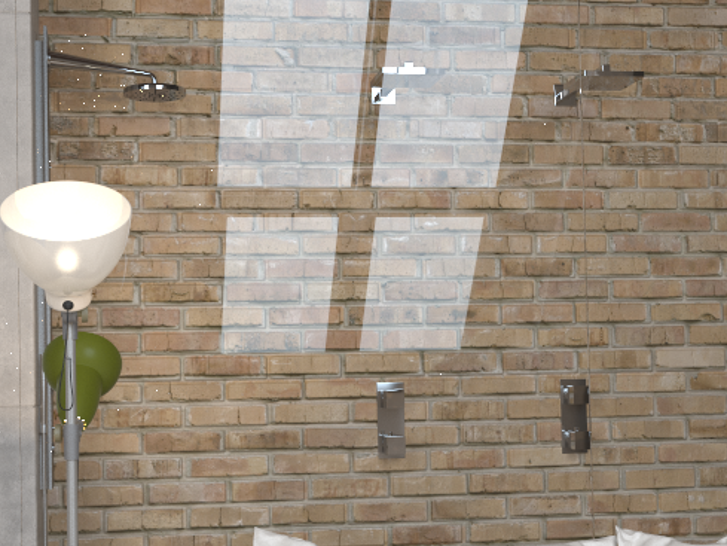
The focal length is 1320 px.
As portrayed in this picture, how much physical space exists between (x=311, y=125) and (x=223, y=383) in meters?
0.67

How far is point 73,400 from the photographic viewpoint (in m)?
2.75

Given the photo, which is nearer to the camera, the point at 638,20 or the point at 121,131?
the point at 121,131

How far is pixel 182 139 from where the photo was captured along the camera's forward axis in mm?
3209

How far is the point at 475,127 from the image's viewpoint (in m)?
3.35

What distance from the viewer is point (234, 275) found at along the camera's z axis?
3205mm

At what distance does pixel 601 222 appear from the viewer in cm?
339

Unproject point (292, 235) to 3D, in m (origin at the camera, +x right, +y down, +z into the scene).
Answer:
(-0.18, -0.09, 3.24)

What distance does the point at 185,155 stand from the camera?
321 cm

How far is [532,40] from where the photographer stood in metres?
3.40

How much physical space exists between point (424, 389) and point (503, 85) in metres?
0.79

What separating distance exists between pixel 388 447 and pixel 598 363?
58 centimetres

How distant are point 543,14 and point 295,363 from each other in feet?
3.59

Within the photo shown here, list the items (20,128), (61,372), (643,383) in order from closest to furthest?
(61,372), (20,128), (643,383)

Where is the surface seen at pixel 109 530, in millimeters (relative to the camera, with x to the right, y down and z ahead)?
(-606, 613, 3095)

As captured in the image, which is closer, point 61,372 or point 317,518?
point 61,372

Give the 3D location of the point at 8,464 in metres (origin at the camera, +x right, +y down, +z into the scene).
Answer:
(-1.01, 0.54, 3.67)

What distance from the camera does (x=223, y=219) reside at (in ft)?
10.5

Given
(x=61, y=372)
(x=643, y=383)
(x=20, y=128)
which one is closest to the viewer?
(x=61, y=372)

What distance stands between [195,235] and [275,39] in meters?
0.53

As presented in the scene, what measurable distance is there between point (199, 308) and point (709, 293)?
51.5 inches

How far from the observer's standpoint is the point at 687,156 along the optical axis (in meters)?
3.45

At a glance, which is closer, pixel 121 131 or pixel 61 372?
pixel 61 372
